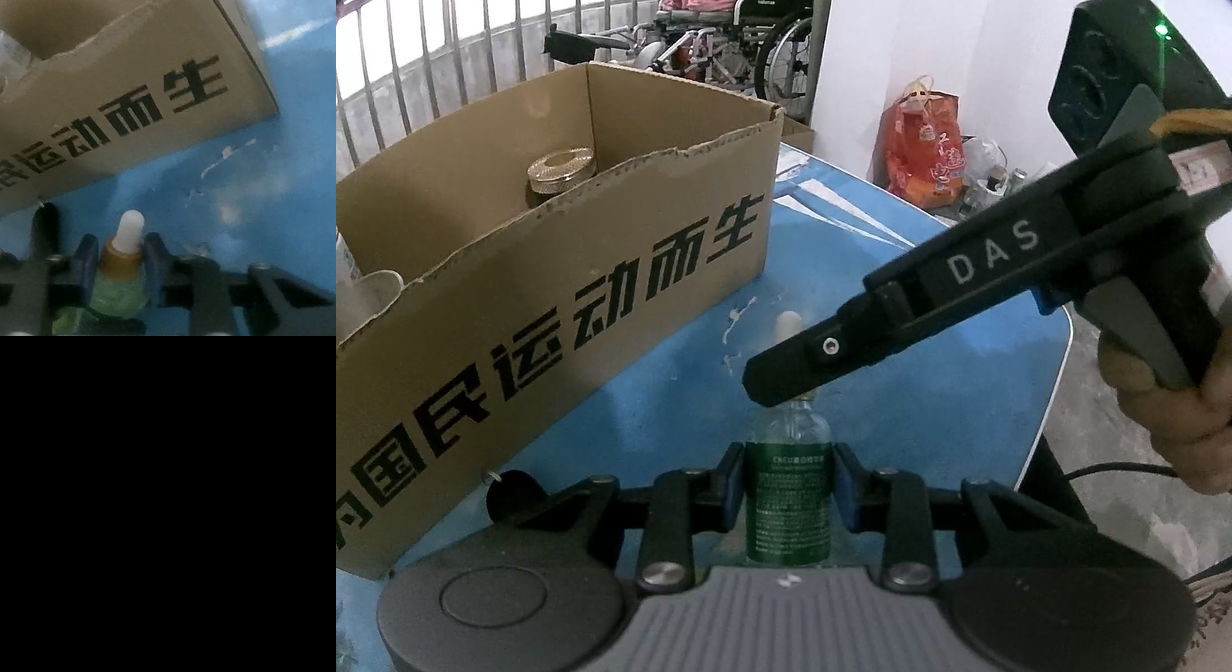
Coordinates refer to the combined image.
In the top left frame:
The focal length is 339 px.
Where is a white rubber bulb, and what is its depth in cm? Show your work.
Pixel: (130, 232)
Endpoints: (122, 253), (138, 211)
Size in pixels = √((138 - 122)² + (253 - 211)²) = 45 px
Real size ≈ 1.8 cm
Distance from the camera = focal length · real size / size in pixels = 339 · 1.8 / 45 = 13.6 cm
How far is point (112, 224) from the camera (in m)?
0.239
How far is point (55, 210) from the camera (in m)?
0.278
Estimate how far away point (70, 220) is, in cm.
27.0
